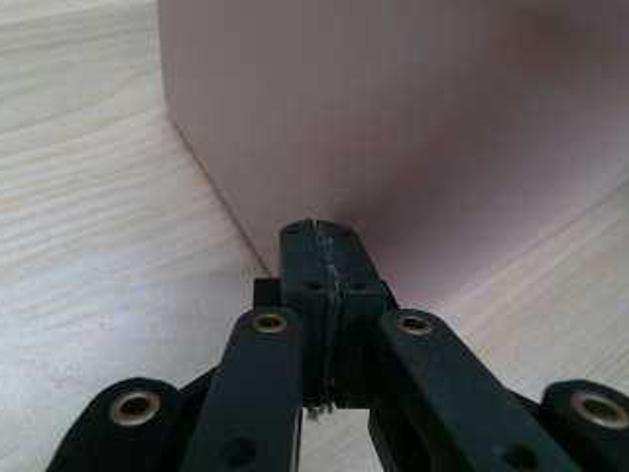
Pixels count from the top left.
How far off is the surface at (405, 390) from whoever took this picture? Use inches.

~2.5 inches

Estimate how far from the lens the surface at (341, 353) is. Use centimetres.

~8.2 centimetres

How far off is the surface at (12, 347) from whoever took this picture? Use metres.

~0.125 metres

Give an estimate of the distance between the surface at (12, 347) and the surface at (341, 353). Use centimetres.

~10.9 centimetres

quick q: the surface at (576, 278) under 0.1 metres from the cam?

no

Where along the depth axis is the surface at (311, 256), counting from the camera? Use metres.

~0.093 metres

